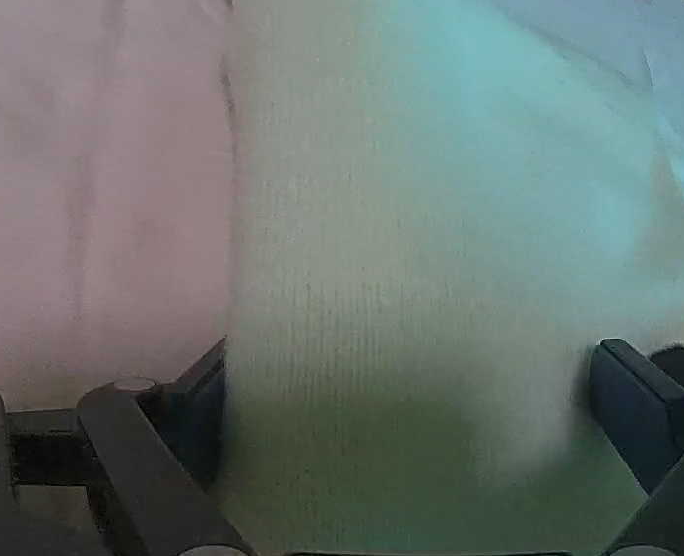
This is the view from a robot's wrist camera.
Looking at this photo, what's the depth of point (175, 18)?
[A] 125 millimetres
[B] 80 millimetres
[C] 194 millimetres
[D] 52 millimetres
[C]

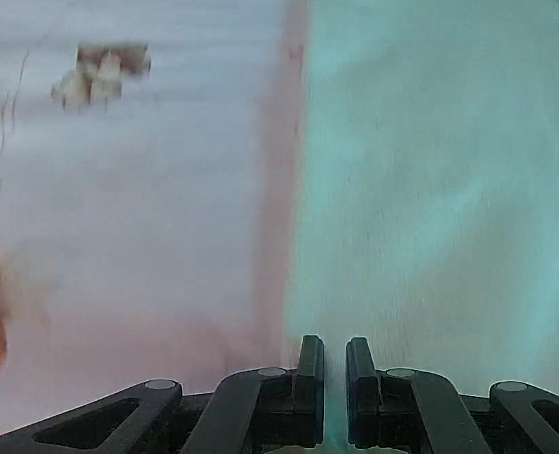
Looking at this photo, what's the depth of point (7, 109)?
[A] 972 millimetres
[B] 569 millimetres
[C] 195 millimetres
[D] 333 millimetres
[C]

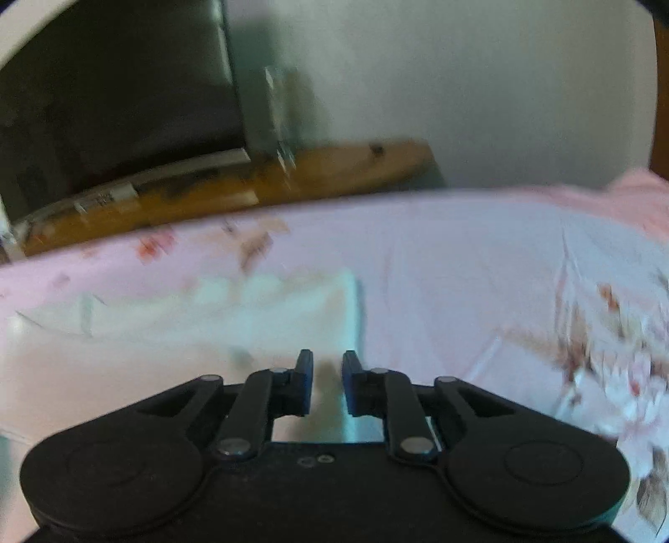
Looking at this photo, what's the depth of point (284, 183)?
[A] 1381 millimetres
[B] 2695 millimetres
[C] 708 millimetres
[C]

